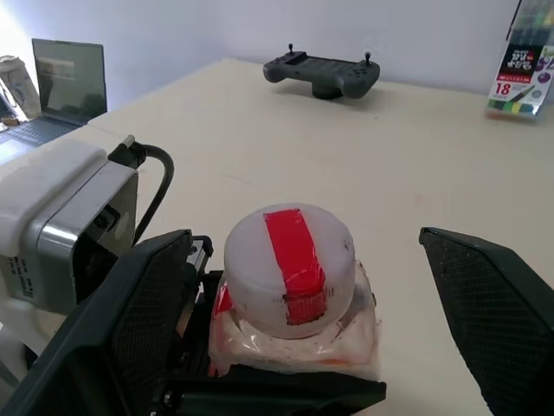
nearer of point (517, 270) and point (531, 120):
point (517, 270)
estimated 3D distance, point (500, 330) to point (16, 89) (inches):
54
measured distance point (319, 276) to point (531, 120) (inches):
22
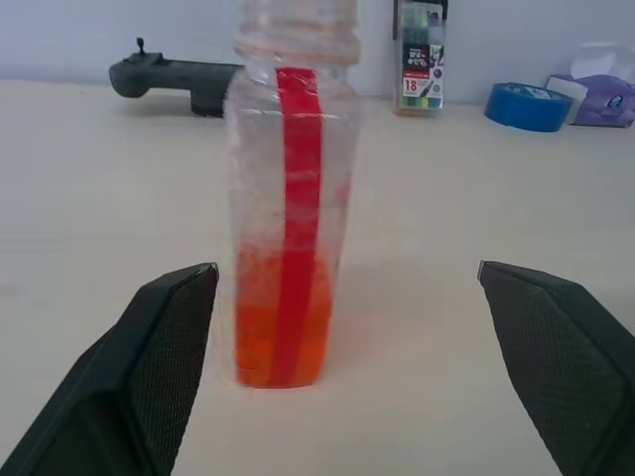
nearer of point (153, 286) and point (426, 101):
point (153, 286)
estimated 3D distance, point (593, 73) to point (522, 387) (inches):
30
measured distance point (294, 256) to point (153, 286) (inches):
3
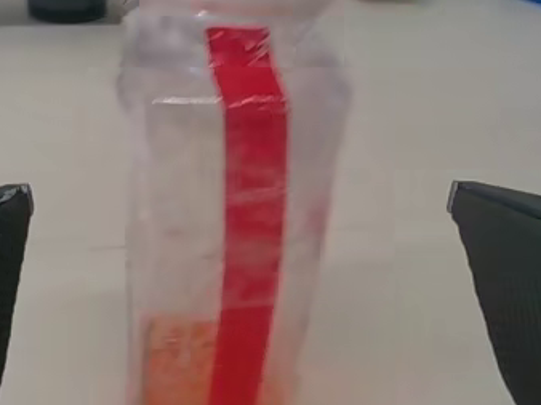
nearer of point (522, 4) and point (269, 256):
point (269, 256)
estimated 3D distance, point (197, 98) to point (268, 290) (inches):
2
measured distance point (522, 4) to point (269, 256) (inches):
22
